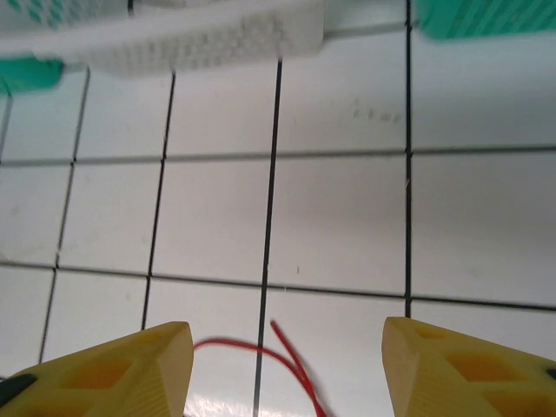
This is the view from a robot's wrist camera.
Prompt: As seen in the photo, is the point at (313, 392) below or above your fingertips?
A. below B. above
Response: A. below

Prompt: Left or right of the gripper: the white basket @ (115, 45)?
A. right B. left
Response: B. left

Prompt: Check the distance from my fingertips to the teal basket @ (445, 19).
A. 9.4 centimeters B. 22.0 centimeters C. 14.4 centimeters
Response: B. 22.0 centimeters

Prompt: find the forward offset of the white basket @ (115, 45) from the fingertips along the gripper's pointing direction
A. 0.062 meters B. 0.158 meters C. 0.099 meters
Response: B. 0.158 meters

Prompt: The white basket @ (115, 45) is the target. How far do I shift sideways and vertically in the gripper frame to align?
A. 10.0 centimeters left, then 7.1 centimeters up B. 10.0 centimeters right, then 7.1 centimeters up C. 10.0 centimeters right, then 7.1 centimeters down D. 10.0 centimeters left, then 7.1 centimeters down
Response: A. 10.0 centimeters left, then 7.1 centimeters up

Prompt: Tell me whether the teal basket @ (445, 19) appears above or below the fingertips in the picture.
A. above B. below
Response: A. above

